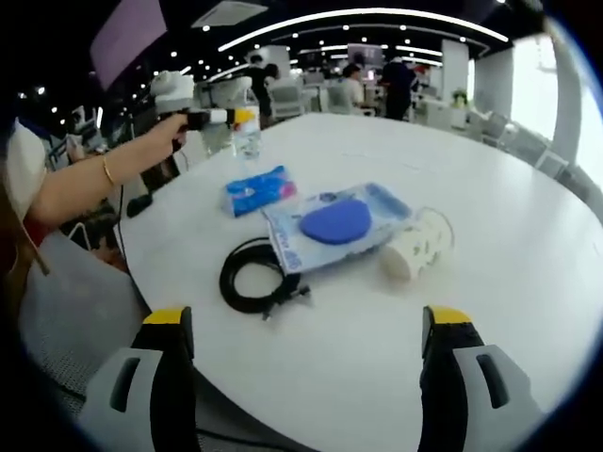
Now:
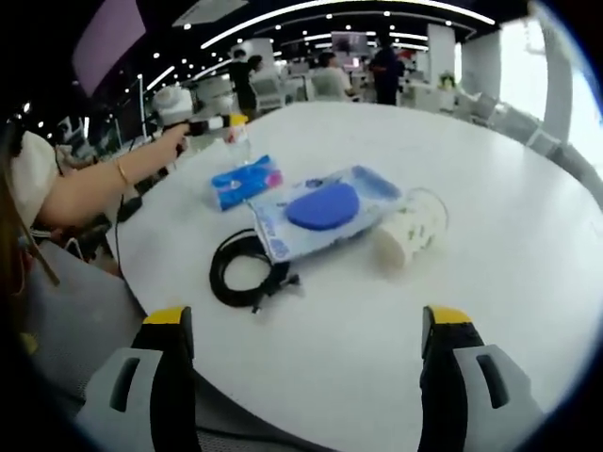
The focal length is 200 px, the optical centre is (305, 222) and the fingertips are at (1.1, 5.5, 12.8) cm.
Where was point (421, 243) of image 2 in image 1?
[427, 259]
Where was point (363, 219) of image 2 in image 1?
[374, 236]
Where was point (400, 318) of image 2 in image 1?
[405, 331]
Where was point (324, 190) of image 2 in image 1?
[338, 205]
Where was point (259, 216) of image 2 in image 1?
[274, 227]
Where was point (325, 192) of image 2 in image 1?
[339, 207]
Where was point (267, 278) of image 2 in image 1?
[278, 287]
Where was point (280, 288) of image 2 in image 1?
[290, 298]
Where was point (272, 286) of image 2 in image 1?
[283, 296]
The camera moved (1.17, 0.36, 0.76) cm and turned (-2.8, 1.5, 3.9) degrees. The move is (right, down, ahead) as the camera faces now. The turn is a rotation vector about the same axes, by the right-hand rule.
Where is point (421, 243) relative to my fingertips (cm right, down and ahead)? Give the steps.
Same point in image 1: (427, 259)
Lens distortion: too large to triangulate
Estimated depth ≈ 18.7 cm
Right of the camera ≈ 12.4 cm
Down from the camera ≈ 2.2 cm
From the fingertips = (right, down, depth) - fingertips = (12.4, 2.2, 18.7) - (1.1, 5.5, 12.8) = (11.3, -3.3, 5.9) cm
Between the fingers? no
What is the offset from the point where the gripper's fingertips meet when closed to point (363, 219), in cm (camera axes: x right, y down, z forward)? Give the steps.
Same point in image 1: (374, 236)
Lens distortion: small
With the camera's turn undone = (374, 236) rotated by (2.8, -1.5, -3.9) degrees = (369, 222)
Shift in x = 369 - 363 = 6 px, too small to triangulate
Estimated depth ≈ 25.1 cm
Right of the camera ≈ 7.5 cm
Down from the camera ≈ -0.4 cm
From the fingertips = (right, down, depth) - fingertips = (7.5, -0.4, 25.1) - (1.1, 5.5, 12.8) = (6.4, -5.9, 12.3) cm
Between the fingers? no
